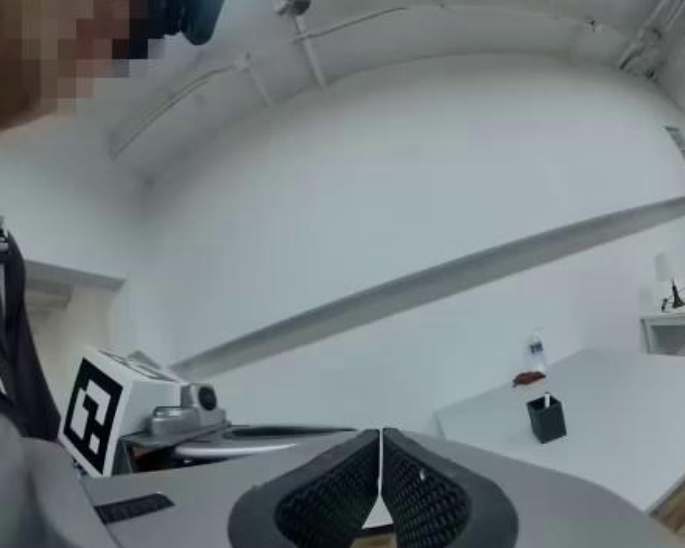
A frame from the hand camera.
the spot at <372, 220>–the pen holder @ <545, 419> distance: 0.99 meters
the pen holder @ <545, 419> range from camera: 0.42 meters
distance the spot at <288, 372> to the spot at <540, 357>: 1.31 meters
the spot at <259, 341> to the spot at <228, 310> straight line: 0.24 meters
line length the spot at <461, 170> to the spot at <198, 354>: 1.63 meters
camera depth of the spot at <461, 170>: 1.04 meters
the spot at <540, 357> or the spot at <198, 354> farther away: the spot at <198, 354>
